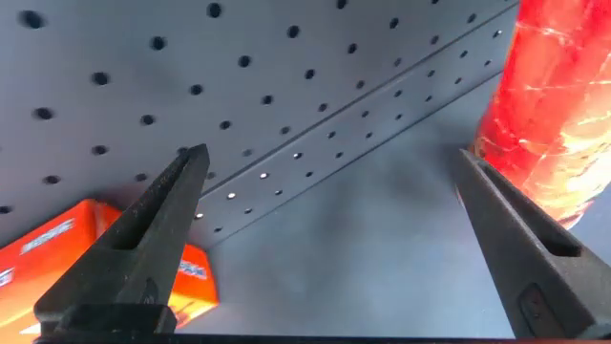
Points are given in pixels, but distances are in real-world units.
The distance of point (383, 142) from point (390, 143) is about 0.2 in.
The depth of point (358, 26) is 5.9 in.
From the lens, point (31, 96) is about 4.2 in away.
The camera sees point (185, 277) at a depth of 7.1 in.
